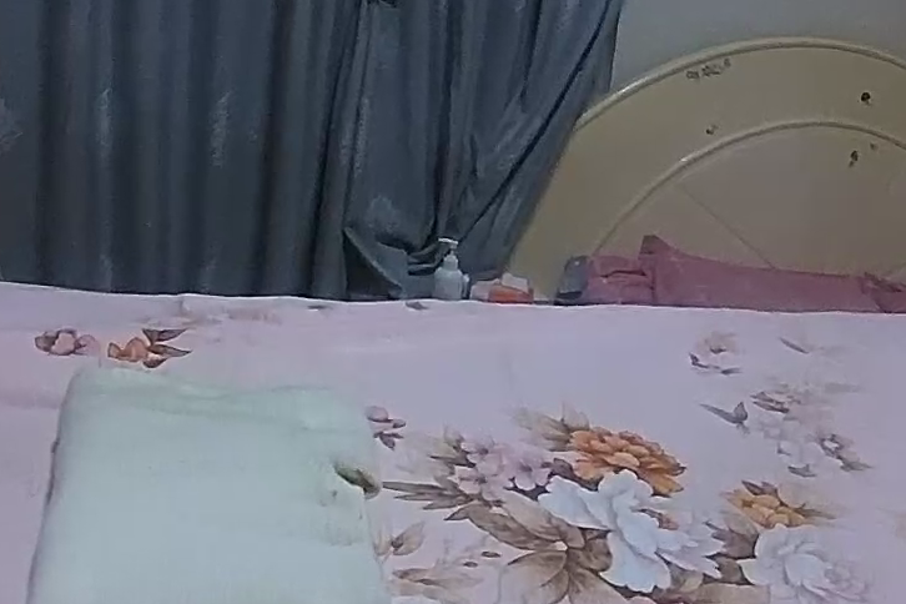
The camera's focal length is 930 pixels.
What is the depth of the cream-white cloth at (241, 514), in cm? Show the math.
Real size ≈ 17.9 cm
Edges: (43, 511), (372, 516)
Size in the image = √((372 − 43)² + (516 − 511)²) = 329 px
Distance from the camera = focal length × real size / size in the image = 930 × 17.9 / 329 = 50.6 cm
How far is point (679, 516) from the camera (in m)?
0.58
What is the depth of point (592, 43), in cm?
175.3
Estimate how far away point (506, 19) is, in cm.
175.7
